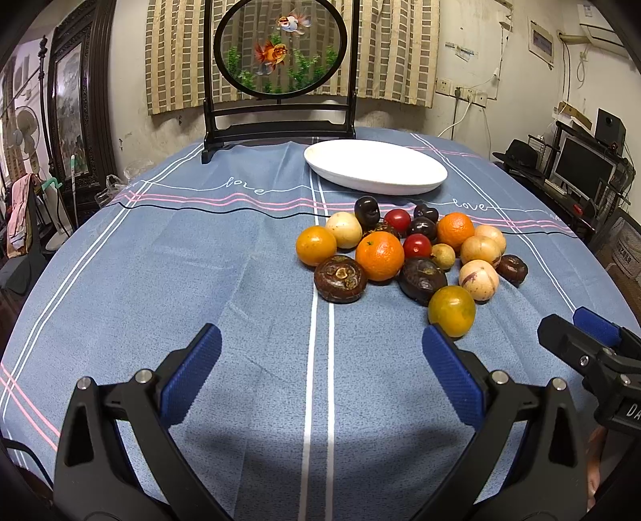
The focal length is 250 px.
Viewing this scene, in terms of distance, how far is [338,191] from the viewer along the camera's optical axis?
1.180 ft

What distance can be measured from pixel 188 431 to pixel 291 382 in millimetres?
76

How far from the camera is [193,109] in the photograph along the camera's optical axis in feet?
3.31

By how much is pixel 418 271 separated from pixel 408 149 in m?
0.37

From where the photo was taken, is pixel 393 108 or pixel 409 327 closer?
pixel 409 327

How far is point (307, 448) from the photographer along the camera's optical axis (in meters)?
0.10

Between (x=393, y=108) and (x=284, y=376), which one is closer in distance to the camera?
(x=284, y=376)

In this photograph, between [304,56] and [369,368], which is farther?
[304,56]

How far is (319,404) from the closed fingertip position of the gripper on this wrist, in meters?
0.06

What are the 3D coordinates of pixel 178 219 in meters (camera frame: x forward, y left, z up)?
(0.280, 0.183, 0.044)

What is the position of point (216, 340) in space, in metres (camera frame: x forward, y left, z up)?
(0.102, 0.048, -0.040)

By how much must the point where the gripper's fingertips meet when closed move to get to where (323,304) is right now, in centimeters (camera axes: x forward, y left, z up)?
(6.2, -0.3, -0.5)

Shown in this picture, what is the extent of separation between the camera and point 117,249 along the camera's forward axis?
9.05 inches

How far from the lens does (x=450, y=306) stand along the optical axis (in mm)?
156

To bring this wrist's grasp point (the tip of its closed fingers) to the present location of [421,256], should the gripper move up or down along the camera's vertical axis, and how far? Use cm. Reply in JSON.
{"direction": "up", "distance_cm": 3.2}

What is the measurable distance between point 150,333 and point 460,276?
0.28m

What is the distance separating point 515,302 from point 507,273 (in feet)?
0.11

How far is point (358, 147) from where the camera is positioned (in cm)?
49.0

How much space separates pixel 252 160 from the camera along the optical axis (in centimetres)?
45.2

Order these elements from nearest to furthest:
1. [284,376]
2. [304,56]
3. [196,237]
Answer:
[284,376] < [196,237] < [304,56]

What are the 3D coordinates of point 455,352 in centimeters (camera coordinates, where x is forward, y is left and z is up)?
(8.0, -5.2, -3.8)

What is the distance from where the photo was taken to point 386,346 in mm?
161

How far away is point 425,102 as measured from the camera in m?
0.90

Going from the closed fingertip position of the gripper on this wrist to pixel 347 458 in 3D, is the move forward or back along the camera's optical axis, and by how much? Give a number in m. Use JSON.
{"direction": "back", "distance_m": 0.030}

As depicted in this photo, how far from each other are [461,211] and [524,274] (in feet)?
0.51

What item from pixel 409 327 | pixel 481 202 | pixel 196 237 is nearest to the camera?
pixel 409 327

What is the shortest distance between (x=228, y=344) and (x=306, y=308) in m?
0.07
